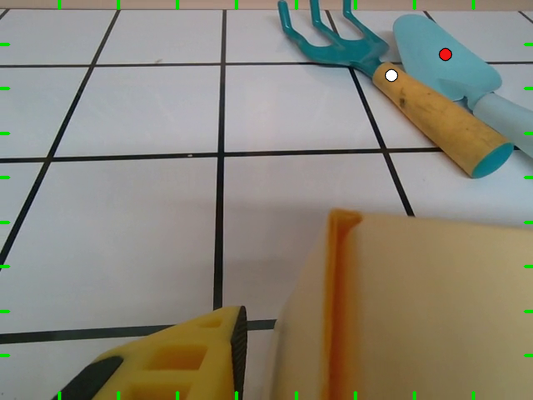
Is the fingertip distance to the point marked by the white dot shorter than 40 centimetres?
yes
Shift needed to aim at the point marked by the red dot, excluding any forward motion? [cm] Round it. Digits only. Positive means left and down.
(-14, -6)
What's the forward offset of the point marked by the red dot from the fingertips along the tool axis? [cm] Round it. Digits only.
21
